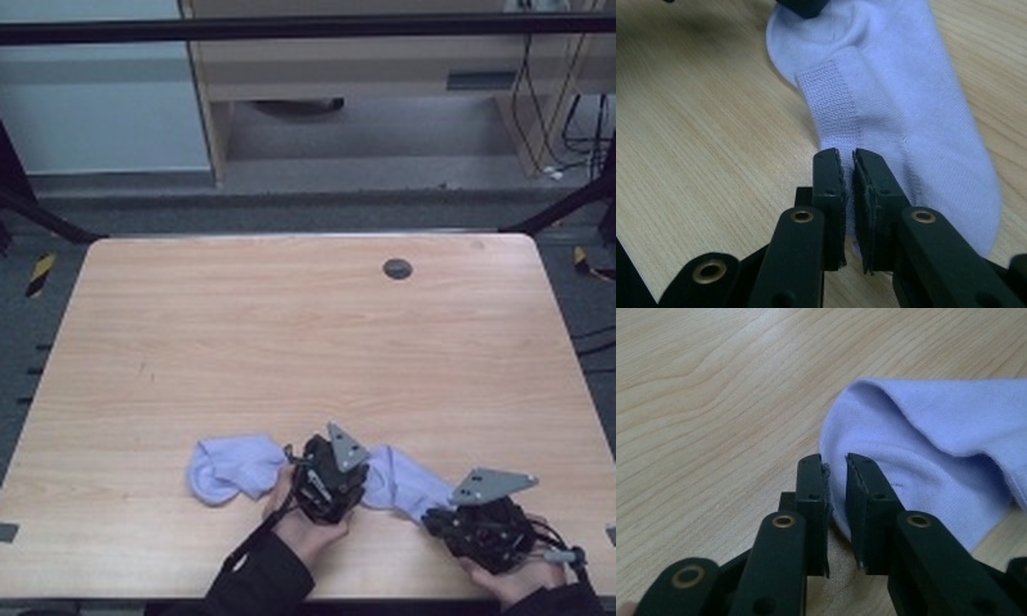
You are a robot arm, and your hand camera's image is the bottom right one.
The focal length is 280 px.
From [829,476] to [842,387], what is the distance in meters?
0.060

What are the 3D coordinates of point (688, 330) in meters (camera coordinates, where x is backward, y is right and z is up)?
(-0.159, -0.078, 0.078)

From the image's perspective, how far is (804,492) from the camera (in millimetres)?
76

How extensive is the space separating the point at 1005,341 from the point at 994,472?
0.101 meters

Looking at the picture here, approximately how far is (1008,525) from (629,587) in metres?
0.143

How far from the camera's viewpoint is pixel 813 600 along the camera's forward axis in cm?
9.7

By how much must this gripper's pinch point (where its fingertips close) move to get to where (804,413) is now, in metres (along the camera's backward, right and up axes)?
(-0.026, -0.007, 0.019)

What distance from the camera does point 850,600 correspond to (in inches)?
3.84

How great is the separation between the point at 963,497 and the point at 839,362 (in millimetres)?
92

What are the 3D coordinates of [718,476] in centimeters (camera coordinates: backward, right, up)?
(-11.7, -4.4, -0.6)

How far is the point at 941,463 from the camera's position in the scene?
103mm

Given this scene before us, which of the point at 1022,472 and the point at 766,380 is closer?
the point at 1022,472

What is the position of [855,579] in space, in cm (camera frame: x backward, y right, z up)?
(-10.1, 1.2, -4.2)

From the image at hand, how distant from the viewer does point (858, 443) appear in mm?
109

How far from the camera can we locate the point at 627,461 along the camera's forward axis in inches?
4.67

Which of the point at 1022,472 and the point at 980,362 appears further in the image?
the point at 980,362

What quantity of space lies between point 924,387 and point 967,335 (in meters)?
0.072

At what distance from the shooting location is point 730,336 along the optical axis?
158mm

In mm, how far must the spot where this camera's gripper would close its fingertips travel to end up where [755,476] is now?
30

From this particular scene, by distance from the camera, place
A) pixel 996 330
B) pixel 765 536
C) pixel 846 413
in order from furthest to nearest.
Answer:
pixel 996 330
pixel 846 413
pixel 765 536

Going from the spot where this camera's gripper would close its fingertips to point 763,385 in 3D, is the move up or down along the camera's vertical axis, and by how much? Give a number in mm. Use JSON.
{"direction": "up", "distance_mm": 35}

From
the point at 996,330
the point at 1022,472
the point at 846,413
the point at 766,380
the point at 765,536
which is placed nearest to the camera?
the point at 765,536

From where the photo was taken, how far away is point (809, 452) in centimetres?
11.6

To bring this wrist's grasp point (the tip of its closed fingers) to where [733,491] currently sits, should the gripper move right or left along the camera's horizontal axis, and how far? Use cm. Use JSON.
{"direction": "left", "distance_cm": 3.5}

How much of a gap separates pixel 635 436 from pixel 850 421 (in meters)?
0.099

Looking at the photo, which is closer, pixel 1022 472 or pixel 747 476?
pixel 1022 472

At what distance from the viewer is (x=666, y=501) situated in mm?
111
